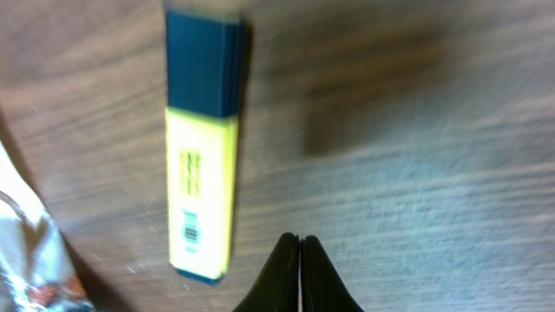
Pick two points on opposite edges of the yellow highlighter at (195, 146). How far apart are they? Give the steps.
Real size ≈ 2.4 cm
Edges: (167, 146), (236, 146)
Size in pixels = 236 - 167 = 69 px
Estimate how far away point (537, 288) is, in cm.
11.9
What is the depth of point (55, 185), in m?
0.15
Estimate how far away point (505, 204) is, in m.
0.11
